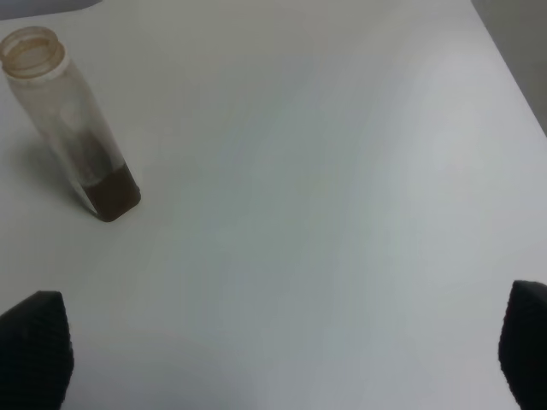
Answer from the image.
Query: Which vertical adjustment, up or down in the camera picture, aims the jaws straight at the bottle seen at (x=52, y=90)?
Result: up
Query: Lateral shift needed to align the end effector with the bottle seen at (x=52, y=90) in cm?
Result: left: 13.4
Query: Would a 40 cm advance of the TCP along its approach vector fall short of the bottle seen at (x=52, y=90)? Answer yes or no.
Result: no
